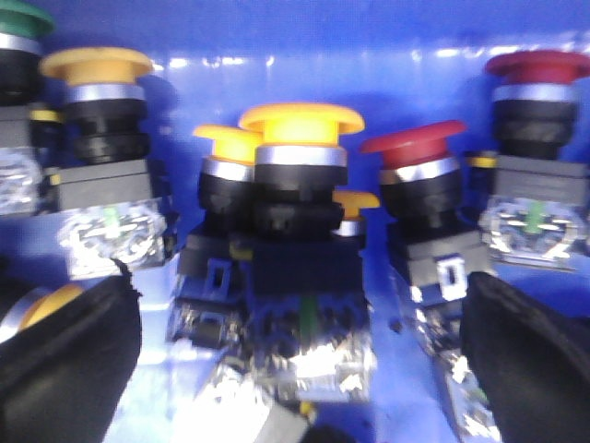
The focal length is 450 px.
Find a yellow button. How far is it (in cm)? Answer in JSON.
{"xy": [78, 66], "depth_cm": 15.8}
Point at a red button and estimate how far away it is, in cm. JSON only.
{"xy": [420, 145], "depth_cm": 15.7}
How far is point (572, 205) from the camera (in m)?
0.164
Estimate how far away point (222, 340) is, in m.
0.155
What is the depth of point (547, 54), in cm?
15.6
